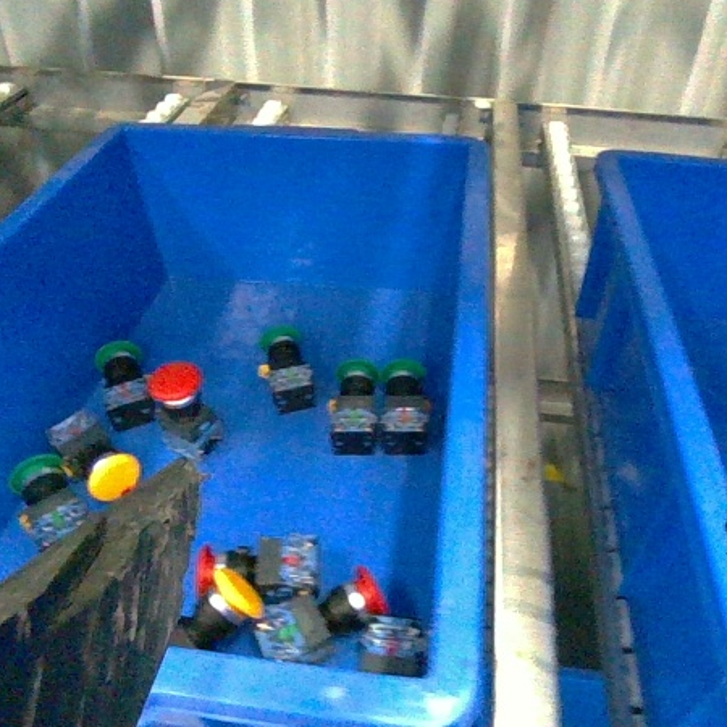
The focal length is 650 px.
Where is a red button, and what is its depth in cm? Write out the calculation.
Pixel: (176, 382)
Opposite edges: (147, 385), (201, 385)
Span in the image = 201 − 147 = 54 px
Real span ≈ 4.1 cm
Distance = focal length × real span / span in the image = 650 × 4.1 / 54 = 49.4 cm
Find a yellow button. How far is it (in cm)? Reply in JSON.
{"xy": [112, 475], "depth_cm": 47.2}
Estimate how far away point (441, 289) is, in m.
0.696
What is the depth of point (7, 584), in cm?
7.2
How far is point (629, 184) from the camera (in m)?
0.614
